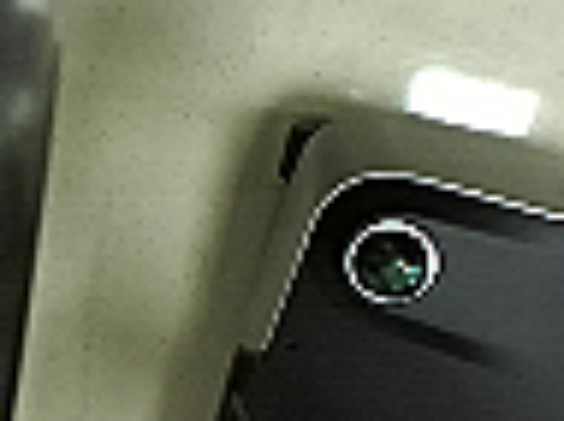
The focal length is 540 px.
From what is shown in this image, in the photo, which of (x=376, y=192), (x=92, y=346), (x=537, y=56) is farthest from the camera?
(x=92, y=346)

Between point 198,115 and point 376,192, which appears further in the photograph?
point 198,115

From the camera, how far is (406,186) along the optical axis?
0.323 meters

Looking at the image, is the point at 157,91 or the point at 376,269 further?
the point at 157,91

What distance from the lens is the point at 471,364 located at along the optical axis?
347 mm

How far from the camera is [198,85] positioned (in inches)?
23.70

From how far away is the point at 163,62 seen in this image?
59.7 cm

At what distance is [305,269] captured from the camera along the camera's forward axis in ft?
1.134

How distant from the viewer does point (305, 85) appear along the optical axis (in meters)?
0.594

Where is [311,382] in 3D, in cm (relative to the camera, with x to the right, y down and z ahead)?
(1.9, 11.7, 36.8)

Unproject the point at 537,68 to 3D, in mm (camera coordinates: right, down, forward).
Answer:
(255, -144, 573)

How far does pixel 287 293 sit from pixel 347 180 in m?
0.085

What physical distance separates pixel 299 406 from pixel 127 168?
14.72 inches

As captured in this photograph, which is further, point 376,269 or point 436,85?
point 436,85

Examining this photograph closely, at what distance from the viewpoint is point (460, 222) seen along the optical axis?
32.5cm

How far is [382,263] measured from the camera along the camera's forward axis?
13.12 inches

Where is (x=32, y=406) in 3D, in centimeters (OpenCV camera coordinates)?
(-35.4, 28.0, 72.9)

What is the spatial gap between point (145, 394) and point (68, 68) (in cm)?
43.5

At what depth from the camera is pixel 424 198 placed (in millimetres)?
324

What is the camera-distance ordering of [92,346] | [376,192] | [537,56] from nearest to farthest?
1. [376,192]
2. [537,56]
3. [92,346]

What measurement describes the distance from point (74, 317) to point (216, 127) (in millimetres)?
320

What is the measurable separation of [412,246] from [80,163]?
1.472 ft

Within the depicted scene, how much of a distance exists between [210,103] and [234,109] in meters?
0.028
